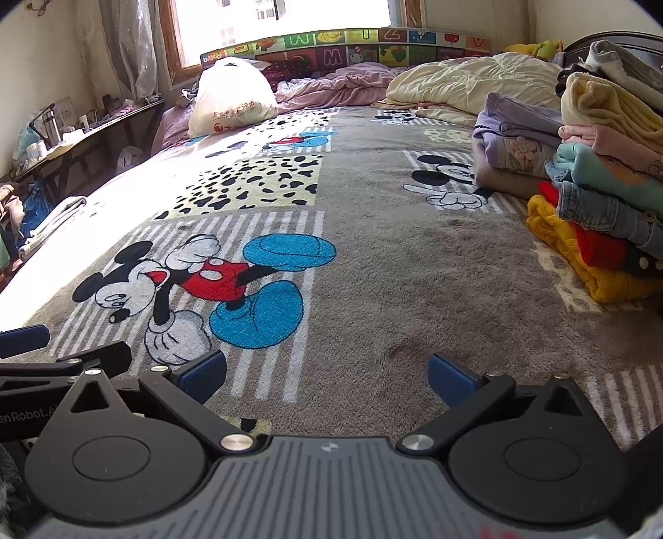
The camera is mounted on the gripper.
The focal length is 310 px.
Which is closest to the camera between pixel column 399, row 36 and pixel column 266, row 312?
Pixel column 266, row 312
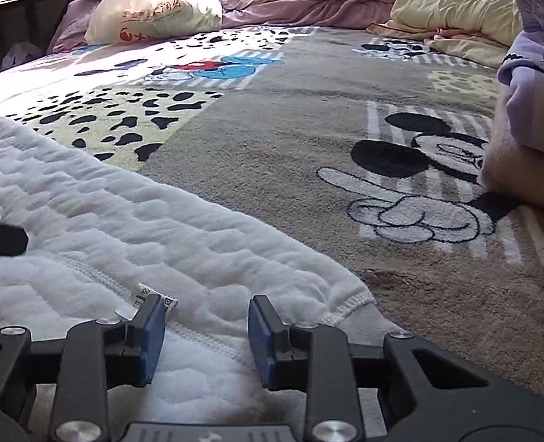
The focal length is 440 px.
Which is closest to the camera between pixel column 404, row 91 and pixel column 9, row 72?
Pixel column 404, row 91
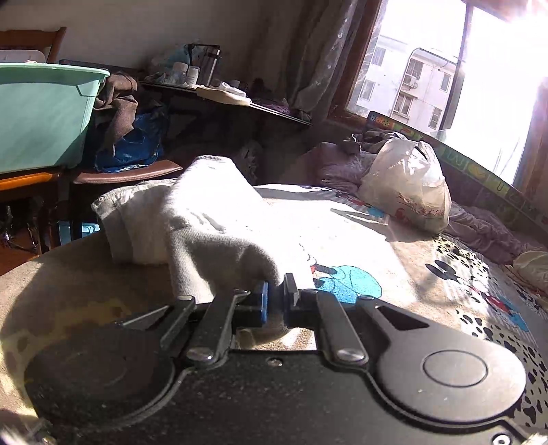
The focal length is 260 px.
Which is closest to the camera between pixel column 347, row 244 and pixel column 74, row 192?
Pixel column 347, row 244
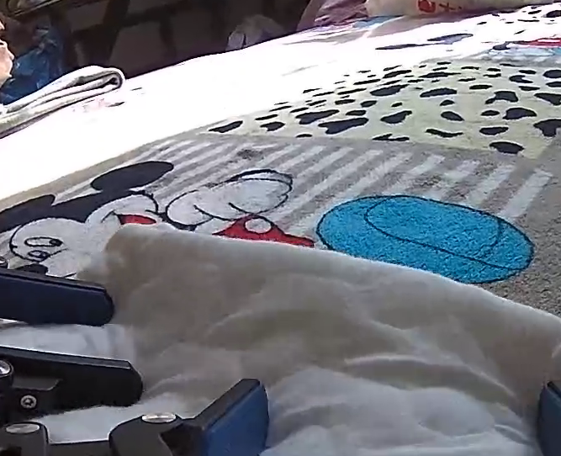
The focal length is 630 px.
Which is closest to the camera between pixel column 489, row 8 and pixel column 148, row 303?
Pixel column 148, row 303
